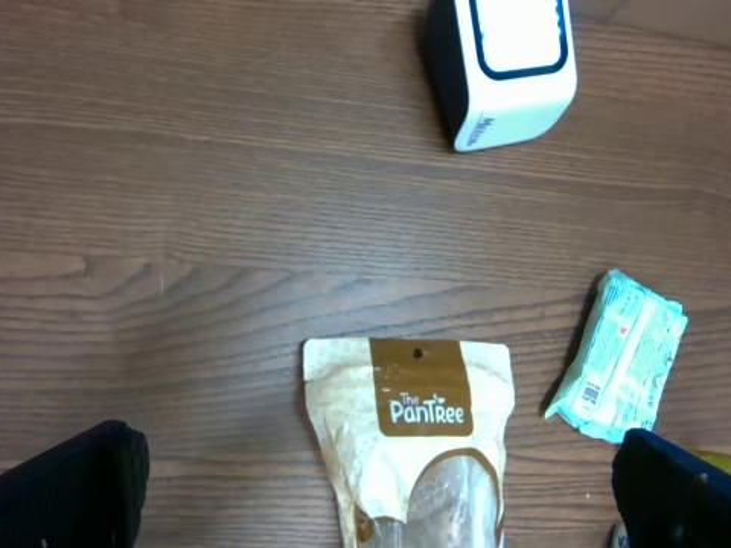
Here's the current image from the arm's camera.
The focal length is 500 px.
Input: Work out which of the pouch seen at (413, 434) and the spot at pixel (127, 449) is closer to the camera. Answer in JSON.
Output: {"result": "spot at pixel (127, 449)"}
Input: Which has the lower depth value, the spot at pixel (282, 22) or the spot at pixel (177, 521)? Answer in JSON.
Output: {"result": "spot at pixel (177, 521)"}
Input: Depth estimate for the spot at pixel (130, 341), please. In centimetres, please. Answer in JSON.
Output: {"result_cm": 31.5}
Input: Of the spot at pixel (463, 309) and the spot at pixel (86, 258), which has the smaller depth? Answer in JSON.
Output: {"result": "spot at pixel (86, 258)"}
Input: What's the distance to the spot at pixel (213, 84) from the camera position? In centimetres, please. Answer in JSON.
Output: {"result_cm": 35.8}
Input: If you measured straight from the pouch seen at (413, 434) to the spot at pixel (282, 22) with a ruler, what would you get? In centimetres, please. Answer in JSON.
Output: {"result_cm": 31.6}
